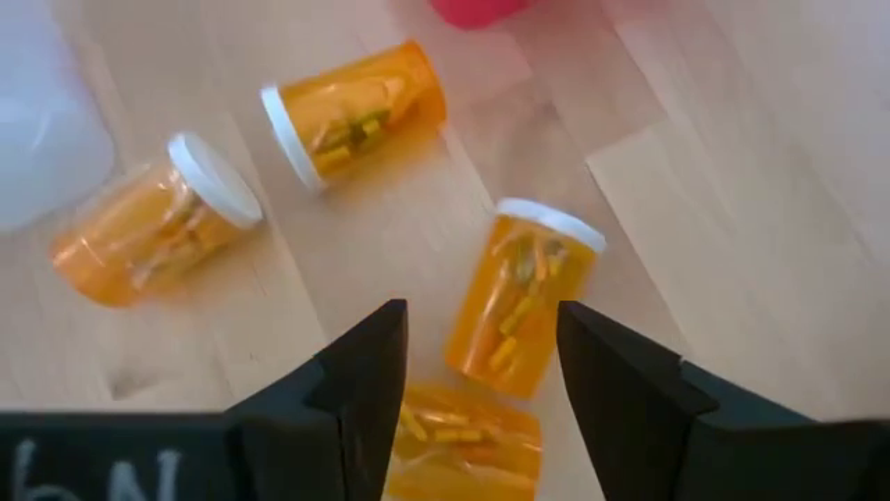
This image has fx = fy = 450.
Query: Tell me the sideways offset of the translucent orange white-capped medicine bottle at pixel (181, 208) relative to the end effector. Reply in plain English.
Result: Centering the tool tip on the translucent orange white-capped medicine bottle at pixel (181, 208) calls for a sideways translation of 4.3 inches left.
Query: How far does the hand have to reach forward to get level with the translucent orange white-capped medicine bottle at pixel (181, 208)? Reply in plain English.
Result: The approach-axis offset between the TCP and the translucent orange white-capped medicine bottle at pixel (181, 208) is 2.7 inches.
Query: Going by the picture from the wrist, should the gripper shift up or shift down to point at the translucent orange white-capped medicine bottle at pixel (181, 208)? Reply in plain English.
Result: To point right at the translucent orange white-capped medicine bottle at pixel (181, 208), the image-frame shift for the gripper is up.
